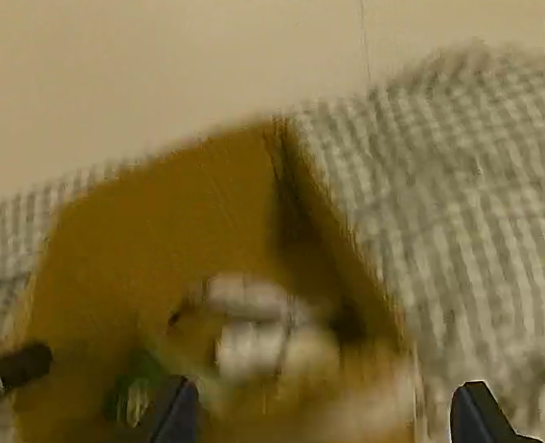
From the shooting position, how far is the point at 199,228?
444 mm

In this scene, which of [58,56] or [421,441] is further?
[58,56]

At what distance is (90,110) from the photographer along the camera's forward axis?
613mm

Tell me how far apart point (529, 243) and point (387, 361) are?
0.239 meters

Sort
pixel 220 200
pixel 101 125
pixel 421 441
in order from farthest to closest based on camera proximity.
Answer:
pixel 101 125 > pixel 220 200 > pixel 421 441

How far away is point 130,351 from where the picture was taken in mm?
402

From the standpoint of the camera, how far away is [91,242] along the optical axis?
1.348 feet

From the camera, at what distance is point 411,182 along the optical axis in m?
0.448

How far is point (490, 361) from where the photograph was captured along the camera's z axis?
336mm

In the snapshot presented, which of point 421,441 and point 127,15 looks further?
point 127,15

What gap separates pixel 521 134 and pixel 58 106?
1.738ft

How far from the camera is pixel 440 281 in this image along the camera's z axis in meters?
0.384

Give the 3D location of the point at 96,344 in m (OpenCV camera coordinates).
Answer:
(-0.142, 0.095, 0.380)

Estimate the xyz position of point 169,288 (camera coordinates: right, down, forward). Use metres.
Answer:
(-0.095, 0.060, 0.458)

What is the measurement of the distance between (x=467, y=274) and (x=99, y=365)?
296 mm

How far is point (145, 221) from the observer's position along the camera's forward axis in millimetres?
427

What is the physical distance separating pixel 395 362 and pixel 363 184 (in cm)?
29.5

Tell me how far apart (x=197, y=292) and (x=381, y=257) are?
169mm

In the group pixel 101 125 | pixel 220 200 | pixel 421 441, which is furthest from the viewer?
pixel 101 125

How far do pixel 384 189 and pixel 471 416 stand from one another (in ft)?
1.269

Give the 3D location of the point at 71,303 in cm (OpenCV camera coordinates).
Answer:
(-15.7, 6.0, 37.0)

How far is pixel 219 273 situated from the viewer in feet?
1.536
